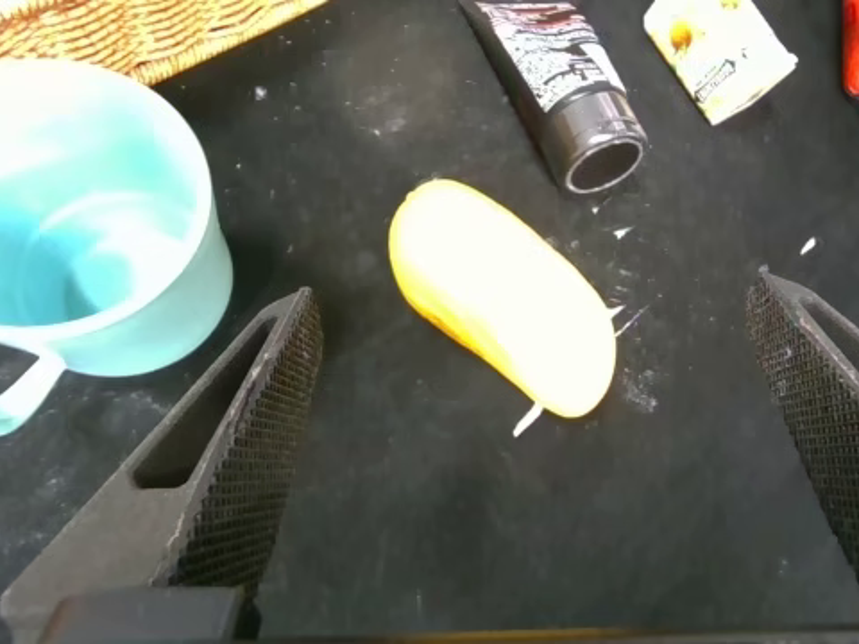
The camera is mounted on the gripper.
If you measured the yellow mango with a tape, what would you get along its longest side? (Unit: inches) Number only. 4.5
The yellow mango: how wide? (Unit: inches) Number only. 2.2
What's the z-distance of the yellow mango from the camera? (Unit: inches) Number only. 9.2
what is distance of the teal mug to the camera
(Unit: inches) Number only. 9.1
